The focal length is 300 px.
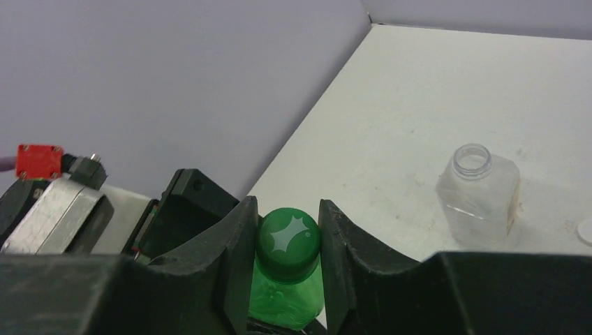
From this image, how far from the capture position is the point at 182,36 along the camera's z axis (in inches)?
22.01

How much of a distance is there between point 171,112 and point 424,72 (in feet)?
1.842

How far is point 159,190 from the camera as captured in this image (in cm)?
64.4

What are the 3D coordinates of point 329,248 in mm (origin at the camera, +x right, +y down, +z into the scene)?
(13, 28, 105)

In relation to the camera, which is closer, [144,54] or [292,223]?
[292,223]

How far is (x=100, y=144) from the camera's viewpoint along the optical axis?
0.537 m

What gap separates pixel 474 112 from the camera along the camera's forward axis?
1.925ft

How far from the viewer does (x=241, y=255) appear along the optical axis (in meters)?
0.101

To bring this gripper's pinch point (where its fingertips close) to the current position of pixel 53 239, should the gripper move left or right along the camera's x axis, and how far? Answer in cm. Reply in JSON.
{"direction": "left", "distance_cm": 10.6}

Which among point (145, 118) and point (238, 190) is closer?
point (145, 118)

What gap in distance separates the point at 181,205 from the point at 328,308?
0.412ft

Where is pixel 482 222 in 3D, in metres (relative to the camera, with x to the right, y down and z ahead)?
(0.236, 0.070, 0.377)

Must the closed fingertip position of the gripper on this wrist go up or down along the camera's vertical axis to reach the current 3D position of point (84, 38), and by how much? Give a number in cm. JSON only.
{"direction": "up", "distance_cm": 21.9}

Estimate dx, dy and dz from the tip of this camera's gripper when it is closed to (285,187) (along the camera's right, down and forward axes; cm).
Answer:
(-1.8, 3.1, 59.1)

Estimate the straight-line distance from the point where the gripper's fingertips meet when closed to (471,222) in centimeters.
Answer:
34.1

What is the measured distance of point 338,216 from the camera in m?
0.115

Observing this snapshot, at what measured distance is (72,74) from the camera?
473 mm

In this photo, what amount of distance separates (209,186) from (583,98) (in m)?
0.633

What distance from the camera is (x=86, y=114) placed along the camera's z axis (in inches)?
19.90

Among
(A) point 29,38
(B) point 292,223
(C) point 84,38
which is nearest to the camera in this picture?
(B) point 292,223

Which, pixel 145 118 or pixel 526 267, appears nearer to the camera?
pixel 526 267

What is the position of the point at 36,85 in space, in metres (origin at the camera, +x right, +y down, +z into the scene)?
(-0.388, -0.123, 0.451)

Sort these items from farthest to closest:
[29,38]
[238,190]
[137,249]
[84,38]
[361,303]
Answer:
[238,190] > [84,38] > [29,38] > [137,249] > [361,303]

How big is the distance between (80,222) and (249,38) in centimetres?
58.7

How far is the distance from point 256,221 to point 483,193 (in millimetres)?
304

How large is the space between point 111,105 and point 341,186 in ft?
1.538

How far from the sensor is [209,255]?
0.078 meters
